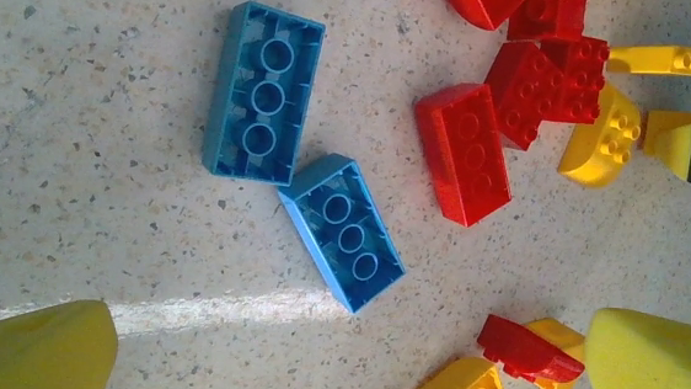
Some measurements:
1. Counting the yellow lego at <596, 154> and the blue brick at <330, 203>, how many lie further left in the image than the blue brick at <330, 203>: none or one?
None
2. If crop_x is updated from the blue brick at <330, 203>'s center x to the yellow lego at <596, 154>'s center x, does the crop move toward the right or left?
Right
